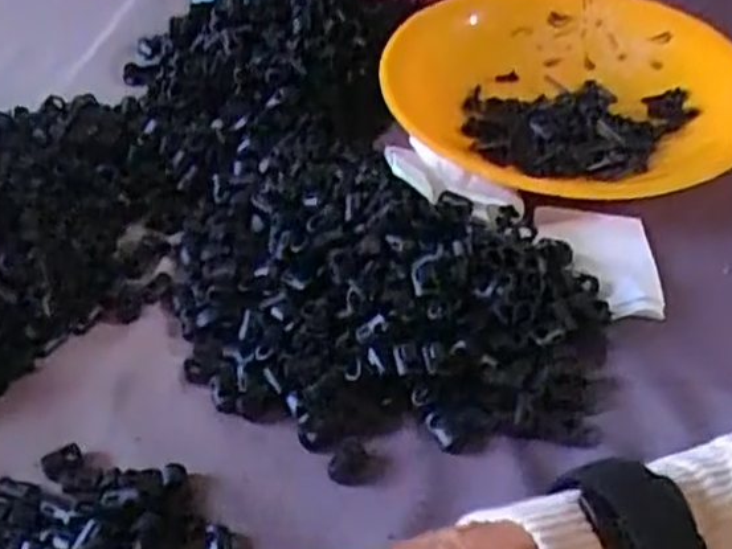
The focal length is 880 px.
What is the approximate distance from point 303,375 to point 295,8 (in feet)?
1.061

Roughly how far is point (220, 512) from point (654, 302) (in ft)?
0.856

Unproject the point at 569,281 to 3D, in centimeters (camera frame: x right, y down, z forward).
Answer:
(11.2, 0.4, 49.6)

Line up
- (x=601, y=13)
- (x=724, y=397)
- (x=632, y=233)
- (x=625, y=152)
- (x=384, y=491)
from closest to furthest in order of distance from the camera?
1. (x=384, y=491)
2. (x=724, y=397)
3. (x=632, y=233)
4. (x=625, y=152)
5. (x=601, y=13)

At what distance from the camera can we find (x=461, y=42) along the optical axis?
66.0 cm

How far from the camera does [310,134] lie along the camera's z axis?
0.586 meters

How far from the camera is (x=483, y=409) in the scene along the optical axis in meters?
0.439

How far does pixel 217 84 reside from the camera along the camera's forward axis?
2.049ft

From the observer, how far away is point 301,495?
420 millimetres

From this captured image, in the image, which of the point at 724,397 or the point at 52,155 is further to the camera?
the point at 52,155

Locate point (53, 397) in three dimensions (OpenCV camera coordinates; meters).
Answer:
(-0.170, 0.067, 0.465)

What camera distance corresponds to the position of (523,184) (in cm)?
55.2

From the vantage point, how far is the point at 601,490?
0.304 m

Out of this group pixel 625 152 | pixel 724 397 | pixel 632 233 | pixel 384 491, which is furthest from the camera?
pixel 625 152

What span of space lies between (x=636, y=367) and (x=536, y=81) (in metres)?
0.260

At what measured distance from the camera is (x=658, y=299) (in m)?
0.498

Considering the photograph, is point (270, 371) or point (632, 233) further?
point (632, 233)

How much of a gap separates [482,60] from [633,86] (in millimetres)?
109

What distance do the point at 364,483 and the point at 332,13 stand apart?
0.406m

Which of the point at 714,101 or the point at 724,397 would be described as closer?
the point at 724,397

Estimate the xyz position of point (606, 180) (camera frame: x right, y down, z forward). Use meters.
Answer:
(0.152, -0.059, 0.572)

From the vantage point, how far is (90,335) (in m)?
0.496

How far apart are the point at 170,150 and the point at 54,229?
9.9 cm
